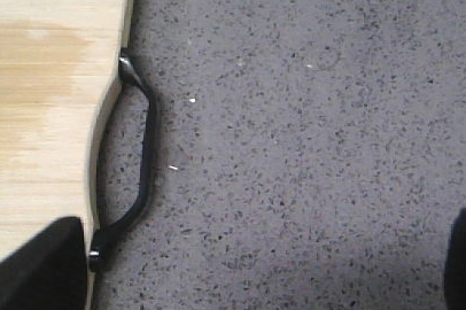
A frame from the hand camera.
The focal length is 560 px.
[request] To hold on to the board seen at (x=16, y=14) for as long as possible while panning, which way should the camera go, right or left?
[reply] left
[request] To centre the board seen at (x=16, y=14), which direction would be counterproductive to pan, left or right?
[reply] right
